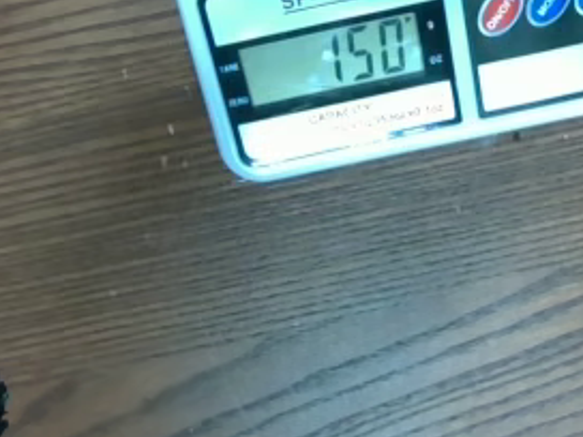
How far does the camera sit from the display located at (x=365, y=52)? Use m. 0.20 m
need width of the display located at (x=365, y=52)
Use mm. 18 mm
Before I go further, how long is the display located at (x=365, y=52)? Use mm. 52 mm
